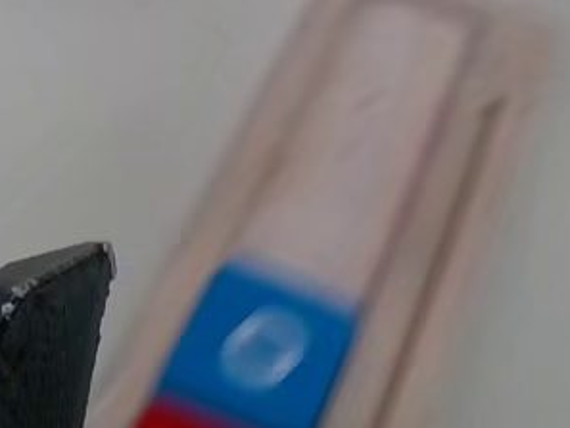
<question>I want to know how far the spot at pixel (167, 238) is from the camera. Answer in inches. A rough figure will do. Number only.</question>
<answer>7</answer>
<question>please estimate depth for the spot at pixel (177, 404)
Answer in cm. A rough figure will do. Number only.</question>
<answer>14</answer>
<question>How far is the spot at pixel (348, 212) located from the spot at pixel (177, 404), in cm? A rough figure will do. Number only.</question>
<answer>5</answer>
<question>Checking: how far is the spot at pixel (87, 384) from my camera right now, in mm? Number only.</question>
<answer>95</answer>
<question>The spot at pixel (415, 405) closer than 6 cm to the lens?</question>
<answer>No.</answer>
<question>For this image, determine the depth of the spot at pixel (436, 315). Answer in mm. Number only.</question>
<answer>153</answer>
